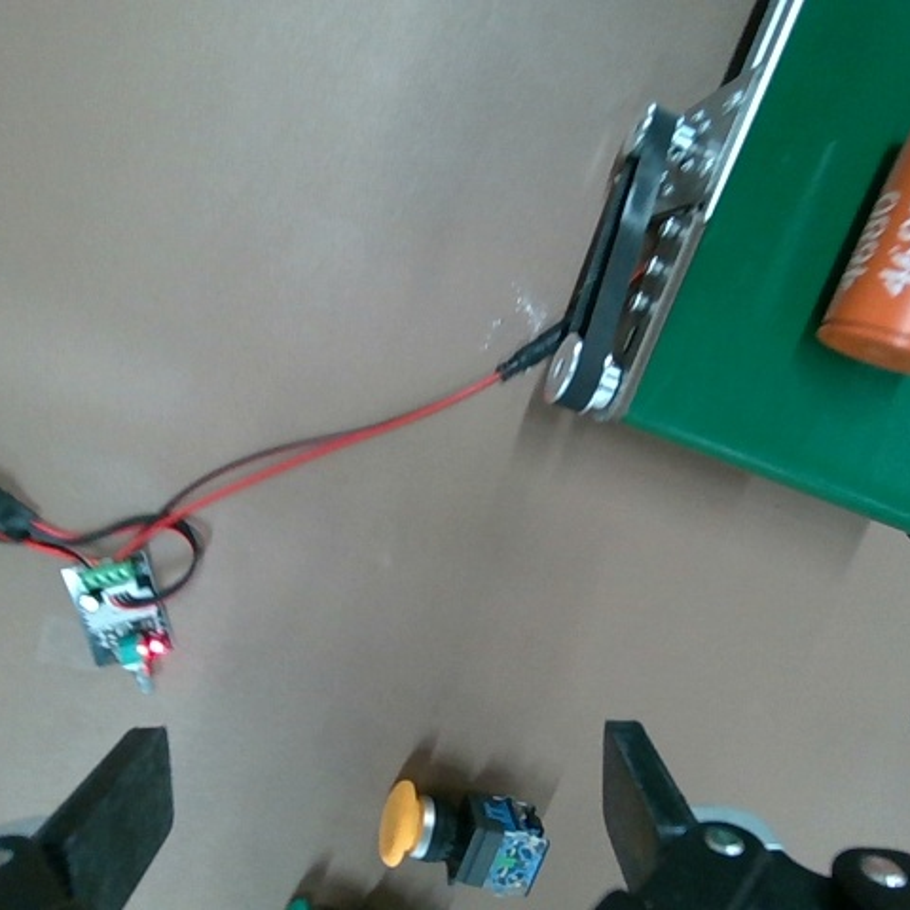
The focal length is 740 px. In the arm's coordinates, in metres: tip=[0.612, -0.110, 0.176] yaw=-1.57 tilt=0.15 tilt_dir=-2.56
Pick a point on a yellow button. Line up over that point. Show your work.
Yellow button: at (461, 835)
Going straight down, the gripper lands at: (383, 514)
Offset right in the image ~ 0.031 m
Offset up in the image ~ -0.157 m
Image right, in the arm's axes = (cos(yaw), sin(yaw)) = (cos(-1.57), sin(-1.57)) = (0.001, -1.000)
Image up, in the arm's axes = (-sin(yaw), cos(yaw)) = (1.000, 0.001)
Move = offset right * image right + offset up * image up = 0.031 * (0.001, -1.000) + (-0.157) * (1.000, 0.001) = (-0.157, -0.031) m
Goal = tip + move = (0.612, -0.110) + (-0.157, -0.031) = (0.455, -0.141) m
Length of the move = sqrt((-0.157)**2 + (-0.031)**2) = 0.160 m
Already lined up (within 0.02 m)? 0.160 >= 0.02, so no
